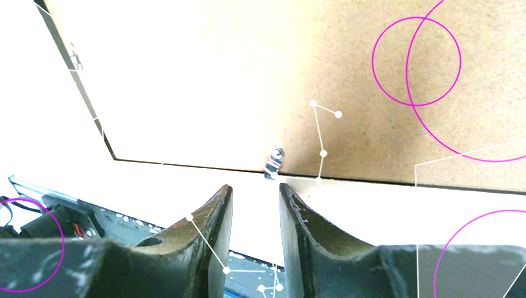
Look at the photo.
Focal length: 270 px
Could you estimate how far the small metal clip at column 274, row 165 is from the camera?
155 millimeters

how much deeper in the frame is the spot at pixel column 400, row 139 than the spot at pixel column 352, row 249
49 millimeters

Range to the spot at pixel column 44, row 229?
424 millimeters

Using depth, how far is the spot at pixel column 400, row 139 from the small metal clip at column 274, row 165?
68 millimeters

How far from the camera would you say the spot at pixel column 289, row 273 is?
97 millimeters

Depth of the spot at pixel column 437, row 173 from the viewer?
112 millimeters

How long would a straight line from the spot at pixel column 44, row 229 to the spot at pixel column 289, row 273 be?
493 millimeters

